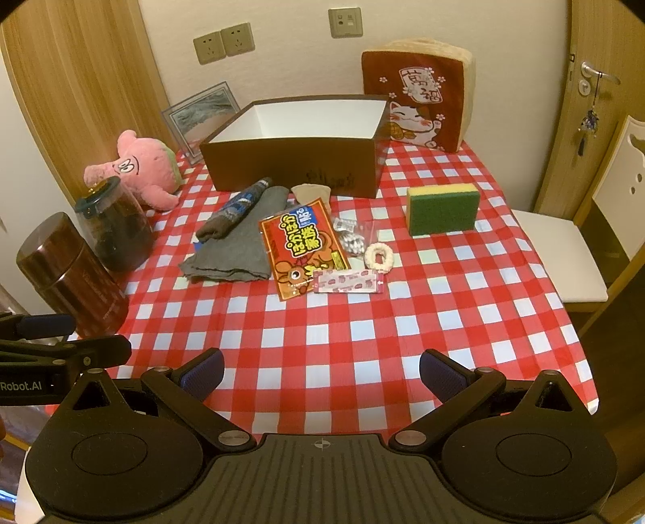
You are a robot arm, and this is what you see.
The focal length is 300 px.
[request] How far back from the lens is the knitted sock (cm)? Round it.
[reply] 46
[request] How far back from the lens is the small pink packet located at <349, 281> (cm)? Round it.
[reply] 39
[request] How far back from the lens is the green-yellow sponge (cm)? Round it.
[reply] 42
[request] How far back from the lens is the red cat cushion (cm)? Round it.
[reply] 54
[request] How far back from the lens is the white scrunchie (cm)? Round it.
[reply] 43
[request] How far back from the lens is the white chair (cm)? Round it.
[reply] 78
[request] Which is nearer to the camera, would you say: the grey folded cloth or the open brown box?
[reply] grey folded cloth
[request] what's the real distance the knitted sock located at <234, 214> to the red heat-pack packet located at <302, 246>
(in cm) Round it.
[reply] 13
